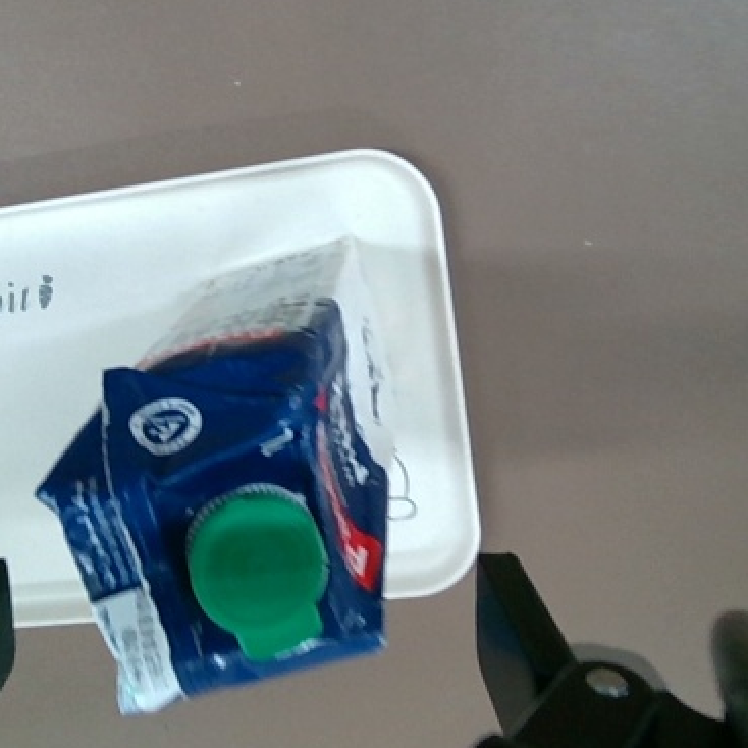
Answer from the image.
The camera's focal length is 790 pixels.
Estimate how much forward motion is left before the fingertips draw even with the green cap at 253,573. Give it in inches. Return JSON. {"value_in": 0.5}
